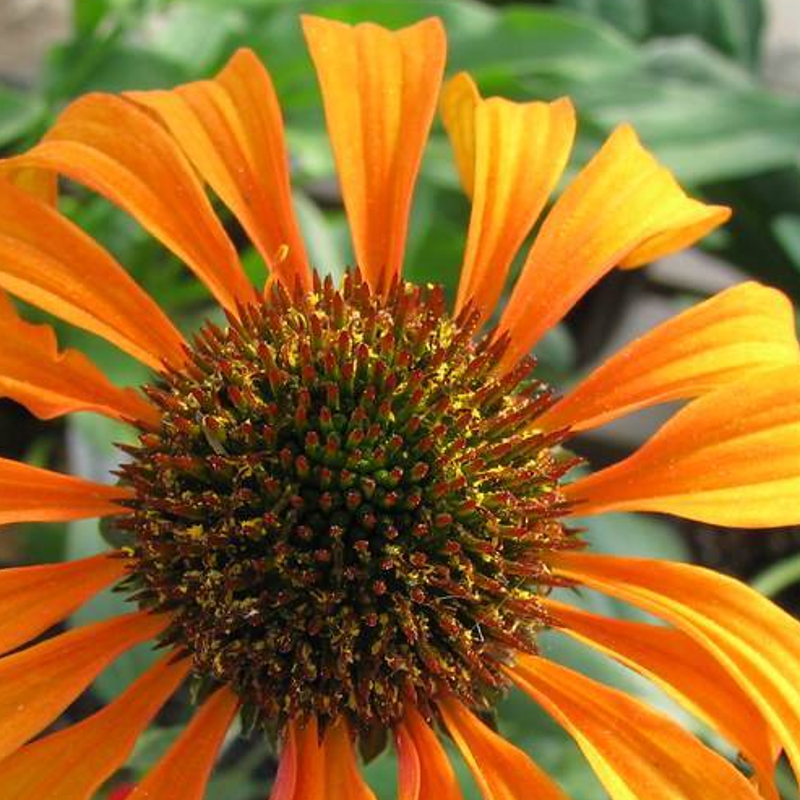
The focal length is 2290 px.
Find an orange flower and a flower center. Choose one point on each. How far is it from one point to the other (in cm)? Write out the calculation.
Orange flower: pixel (346, 575), depth ≈ 20.6 cm
Flower center: pixel (344, 507), depth ≈ 20.9 cm
Difference in the image plane ≈ 0.6 cm
Depth difference = 20.9 − 20.6 = 0.3 cm
Total distance = √(difference in the image plane² + depth difference²) = √(0.6² + 0.3²) = 0.7 cm
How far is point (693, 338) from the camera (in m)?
0.207
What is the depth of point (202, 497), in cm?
20.7
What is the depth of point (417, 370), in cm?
21.4
